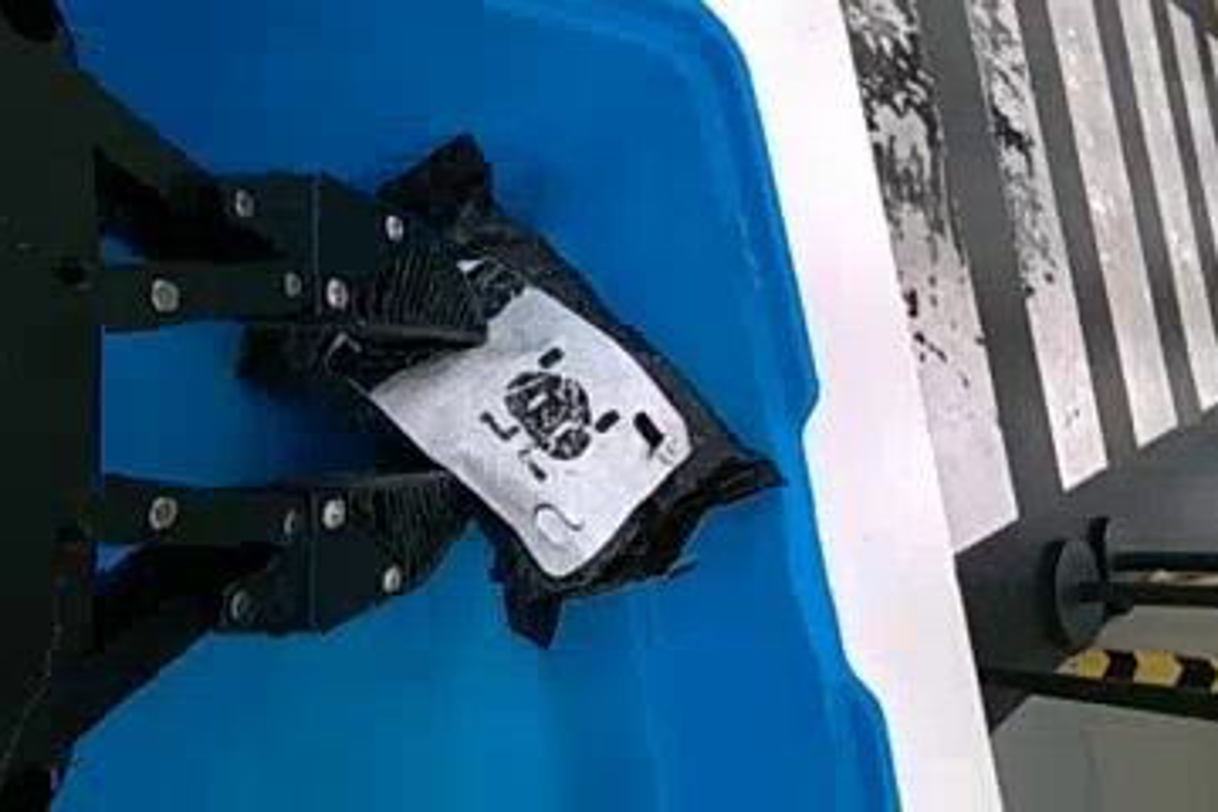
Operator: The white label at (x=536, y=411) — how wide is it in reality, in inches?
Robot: ~2.3 inches.
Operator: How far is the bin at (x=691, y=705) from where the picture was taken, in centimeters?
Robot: ~22.7 centimeters.
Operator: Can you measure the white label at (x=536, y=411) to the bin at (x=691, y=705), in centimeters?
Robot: ~10.8 centimeters.
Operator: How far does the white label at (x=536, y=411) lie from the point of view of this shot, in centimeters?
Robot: ~18.4 centimeters.
